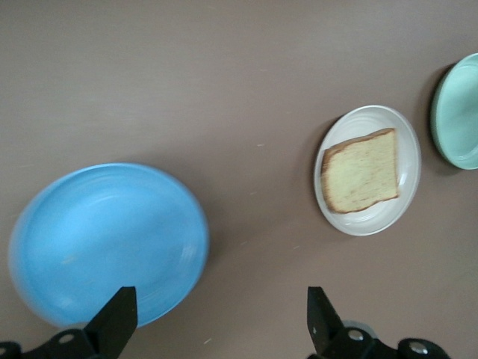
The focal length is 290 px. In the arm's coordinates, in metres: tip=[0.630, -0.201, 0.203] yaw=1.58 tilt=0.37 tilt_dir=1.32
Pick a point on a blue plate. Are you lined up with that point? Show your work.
Blue plate: at (112, 226)
Where the gripper would land: (174, 206)
Offset right in the image ≈ -0.073 m
Offset up in the image ≈ -0.017 m
Image right, in the arm's axes = (cos(yaw), sin(yaw)) = (cos(1.58), sin(1.58)) = (-0.009, 1.000)
Image up, in the arm's axes = (-sin(yaw), cos(yaw)) = (-1.000, -0.009)
Move = offset right * image right + offset up * image up = -0.073 * (-0.009, 1.000) + (-0.017) * (-1.000, -0.009) = (0.018, -0.073) m
Target = tip + move = (0.630, -0.201) + (0.018, -0.073) = (0.648, -0.274) m
Distance to move = sqrt(0.018^2 + (-0.073)^2) = 0.075 m
Lined up (within 0.02 m)? 0.075 >= 0.02, so no
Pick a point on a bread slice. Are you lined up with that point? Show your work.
Bread slice: at (359, 166)
Where the gripper would land: (174, 206)
Offset right in the image ≈ 0.280 m
Offset up in the image ≈ 0.031 m
Image right, in the arm's axes = (cos(yaw), sin(yaw)) = (cos(1.58), sin(1.58)) = (-0.009, 1.000)
Image up, in the arm's axes = (-sin(yaw), cos(yaw)) = (-1.000, -0.009)
Move = offset right * image right + offset up * image up = 0.280 * (-0.009, 1.000) + 0.031 * (-1.000, -0.009) = (-0.034, 0.280) m
Target = tip + move = (0.630, -0.201) + (-0.034, 0.280) = (0.596, 0.079) m
Distance to move = sqrt((-0.034)^2 + 0.280^2) = 0.282 m
Lined up (within 0.02 m)? 0.282 >= 0.02, so no
